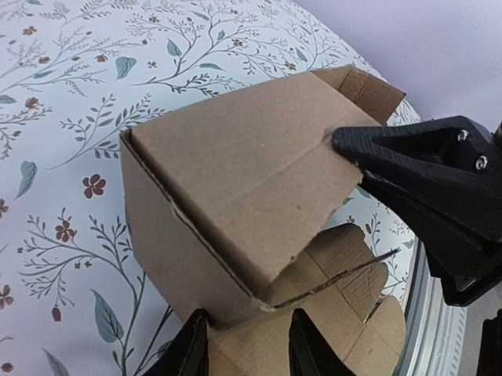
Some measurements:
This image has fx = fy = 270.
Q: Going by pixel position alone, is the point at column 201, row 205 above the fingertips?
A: yes
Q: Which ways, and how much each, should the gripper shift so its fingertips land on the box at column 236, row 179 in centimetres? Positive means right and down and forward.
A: -0.4, -5.7, 0.4
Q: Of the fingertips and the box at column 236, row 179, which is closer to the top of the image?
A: the box at column 236, row 179
